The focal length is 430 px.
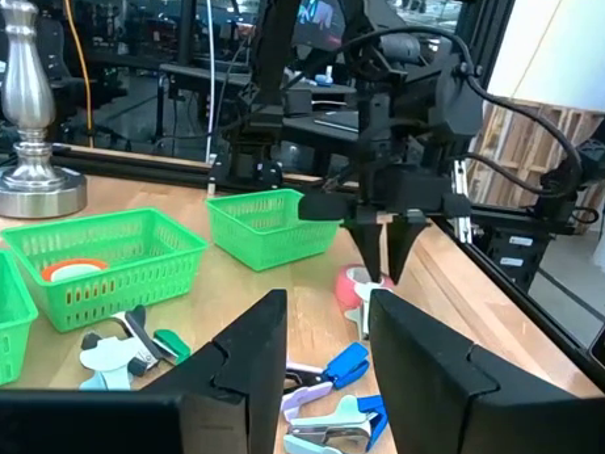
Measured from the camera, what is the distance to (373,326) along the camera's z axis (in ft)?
0.327

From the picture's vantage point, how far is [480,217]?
2.597 feet

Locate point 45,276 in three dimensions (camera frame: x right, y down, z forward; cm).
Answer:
(-23.9, 4.6, 38.2)

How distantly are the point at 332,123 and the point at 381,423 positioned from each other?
1.036 metres

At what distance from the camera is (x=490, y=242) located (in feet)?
2.668

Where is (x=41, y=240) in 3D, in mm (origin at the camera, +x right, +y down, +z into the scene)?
(-255, 13, 403)

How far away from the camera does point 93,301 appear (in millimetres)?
352

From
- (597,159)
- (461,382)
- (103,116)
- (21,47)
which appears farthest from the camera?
(103,116)

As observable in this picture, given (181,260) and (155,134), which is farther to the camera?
(155,134)

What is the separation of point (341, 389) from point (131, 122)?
3.096 metres

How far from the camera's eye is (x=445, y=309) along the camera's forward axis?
50.2 cm

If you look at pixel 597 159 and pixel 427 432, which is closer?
pixel 427 432

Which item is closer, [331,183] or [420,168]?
[420,168]

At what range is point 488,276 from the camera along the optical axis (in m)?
0.617

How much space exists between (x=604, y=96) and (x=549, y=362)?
3519 millimetres

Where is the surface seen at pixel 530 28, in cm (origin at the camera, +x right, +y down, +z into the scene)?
(156.6, -136.6, 297.2)

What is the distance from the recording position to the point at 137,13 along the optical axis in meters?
2.712

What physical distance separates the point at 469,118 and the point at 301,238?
23.3cm

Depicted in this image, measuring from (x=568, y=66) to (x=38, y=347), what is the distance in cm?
367.5

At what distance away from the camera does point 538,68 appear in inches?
121.21

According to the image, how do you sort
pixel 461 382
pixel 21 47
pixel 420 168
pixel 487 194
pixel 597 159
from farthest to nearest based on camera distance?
1. pixel 487 194
2. pixel 597 159
3. pixel 21 47
4. pixel 420 168
5. pixel 461 382

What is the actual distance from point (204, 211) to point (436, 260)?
1.166 ft

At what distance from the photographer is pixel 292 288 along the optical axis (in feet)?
1.575
